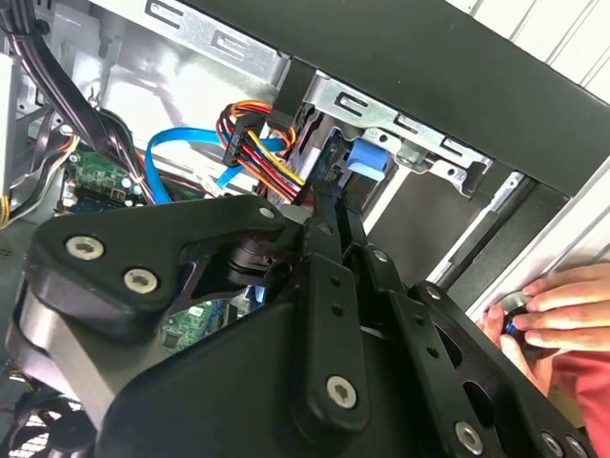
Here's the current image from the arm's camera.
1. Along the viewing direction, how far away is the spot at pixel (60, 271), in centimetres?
Roughly 6.3 cm.
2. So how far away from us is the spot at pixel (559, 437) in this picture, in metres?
Roughly 0.078 m.
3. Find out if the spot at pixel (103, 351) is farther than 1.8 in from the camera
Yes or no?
Yes.
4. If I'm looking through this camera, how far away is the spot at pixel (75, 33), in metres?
Roughly 0.216 m.
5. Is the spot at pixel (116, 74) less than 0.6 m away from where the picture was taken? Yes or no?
Yes.
